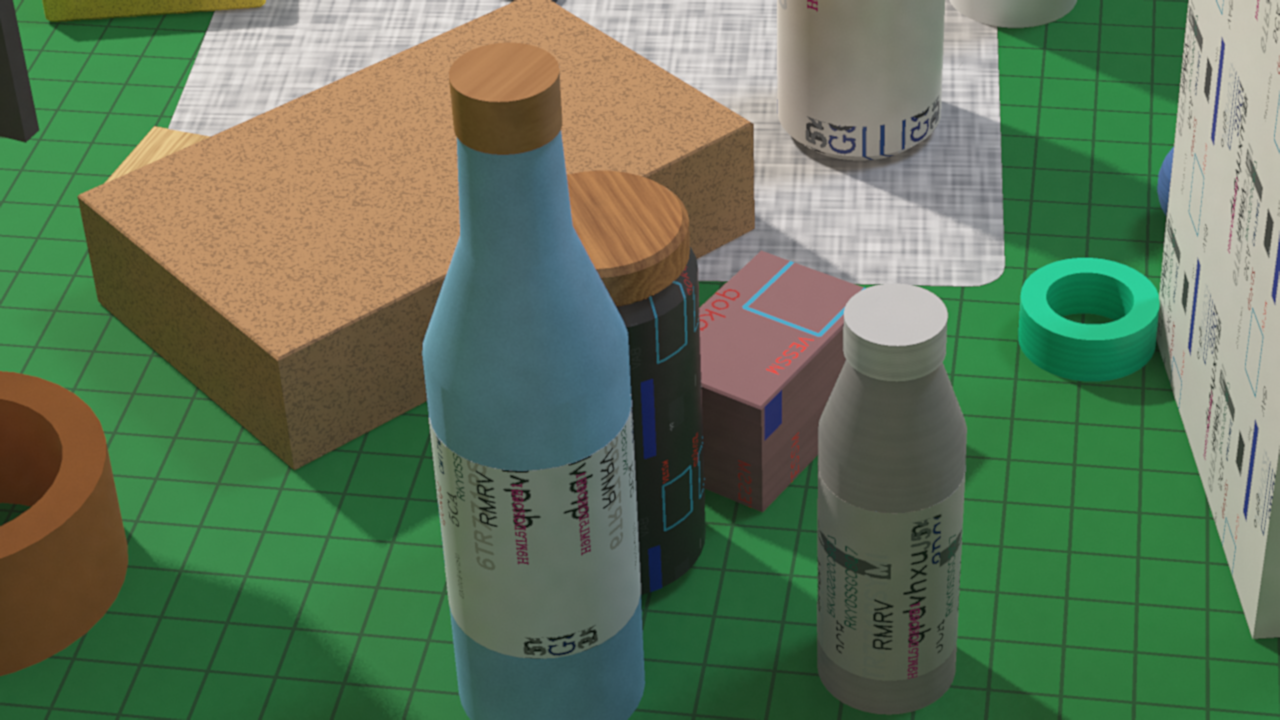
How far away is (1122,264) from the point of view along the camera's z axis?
1.019 metres

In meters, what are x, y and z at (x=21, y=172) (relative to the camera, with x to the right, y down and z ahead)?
(-0.254, -0.077, 1.128)

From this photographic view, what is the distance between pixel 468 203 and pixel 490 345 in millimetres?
42

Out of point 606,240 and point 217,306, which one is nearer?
point 606,240

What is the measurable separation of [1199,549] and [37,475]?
1.307ft

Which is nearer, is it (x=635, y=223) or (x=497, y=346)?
(x=497, y=346)

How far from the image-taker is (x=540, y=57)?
2.449ft

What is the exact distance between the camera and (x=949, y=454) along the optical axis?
2.659ft

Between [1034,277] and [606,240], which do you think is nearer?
[606,240]

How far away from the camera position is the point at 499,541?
808 mm

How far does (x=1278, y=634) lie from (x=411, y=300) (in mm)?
318

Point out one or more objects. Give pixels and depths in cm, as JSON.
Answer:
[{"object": "box", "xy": [768, 374], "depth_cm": 92.9}, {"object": "bottle", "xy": [531, 419], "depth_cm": 77.8}]

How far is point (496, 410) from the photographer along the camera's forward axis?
0.777 meters

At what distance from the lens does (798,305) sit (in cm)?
95.9

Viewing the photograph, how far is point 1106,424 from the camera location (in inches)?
38.41

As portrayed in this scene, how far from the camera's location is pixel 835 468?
81.6 centimetres

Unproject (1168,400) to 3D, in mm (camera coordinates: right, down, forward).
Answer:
(190, 15, 985)

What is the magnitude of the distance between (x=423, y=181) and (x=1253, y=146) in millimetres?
321
